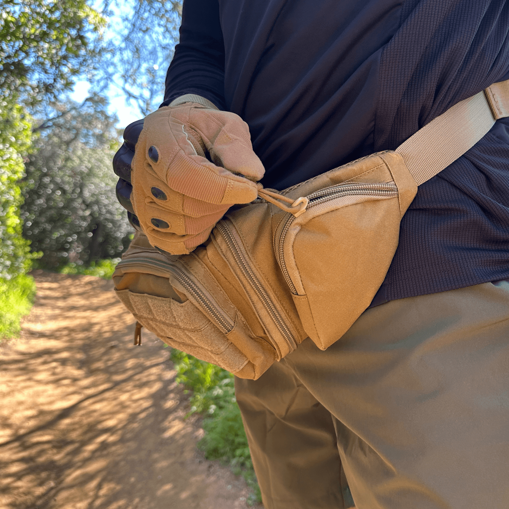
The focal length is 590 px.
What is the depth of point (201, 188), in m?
0.418
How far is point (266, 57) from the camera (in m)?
0.492
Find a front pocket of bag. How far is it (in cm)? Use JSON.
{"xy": [338, 255], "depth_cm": 42.3}
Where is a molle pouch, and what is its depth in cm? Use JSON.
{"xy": [204, 307], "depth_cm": 47.3}
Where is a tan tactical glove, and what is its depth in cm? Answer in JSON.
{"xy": [190, 173], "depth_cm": 41.7}
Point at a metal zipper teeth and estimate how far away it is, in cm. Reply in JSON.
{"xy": [255, 284], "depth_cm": 46.1}
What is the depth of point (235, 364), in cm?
48.4
